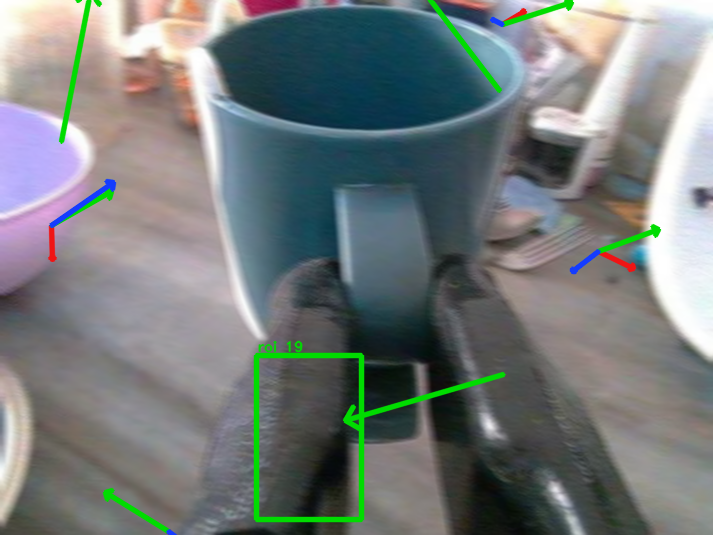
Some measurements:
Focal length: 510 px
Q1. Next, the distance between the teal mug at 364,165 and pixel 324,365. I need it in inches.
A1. 1.6 inches.

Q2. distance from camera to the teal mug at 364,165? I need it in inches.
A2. 3.6 inches.

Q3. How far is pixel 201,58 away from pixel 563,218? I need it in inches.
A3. 13.3 inches.

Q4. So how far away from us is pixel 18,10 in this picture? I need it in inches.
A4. 12.3 inches.

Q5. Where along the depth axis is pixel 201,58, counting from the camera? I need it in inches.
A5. 4.6 inches.

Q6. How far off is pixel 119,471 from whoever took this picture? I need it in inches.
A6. 6.7 inches.

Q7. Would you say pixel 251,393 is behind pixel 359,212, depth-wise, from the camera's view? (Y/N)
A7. N.

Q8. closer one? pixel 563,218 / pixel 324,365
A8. Pixel 324,365.

